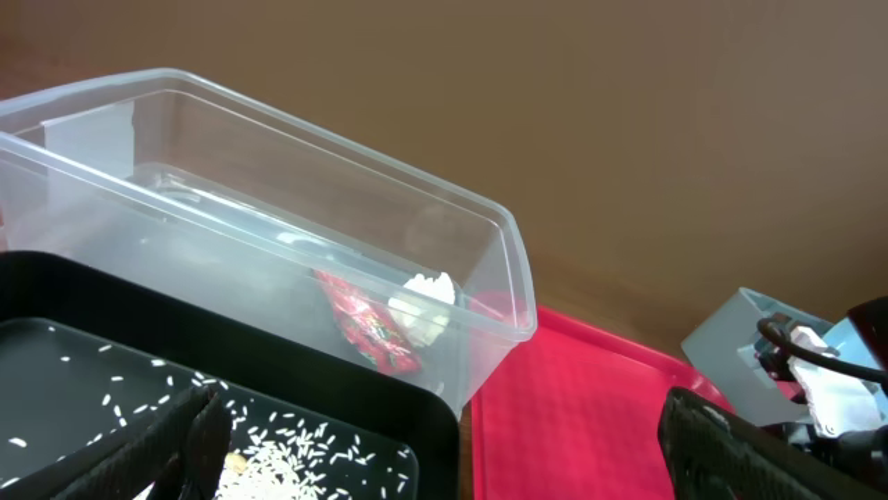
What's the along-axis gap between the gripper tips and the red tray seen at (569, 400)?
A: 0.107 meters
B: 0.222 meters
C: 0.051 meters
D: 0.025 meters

B

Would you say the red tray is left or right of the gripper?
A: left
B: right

B

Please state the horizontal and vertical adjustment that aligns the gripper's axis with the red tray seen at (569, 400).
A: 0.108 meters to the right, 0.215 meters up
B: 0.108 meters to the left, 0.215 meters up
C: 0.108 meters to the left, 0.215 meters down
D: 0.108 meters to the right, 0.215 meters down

D

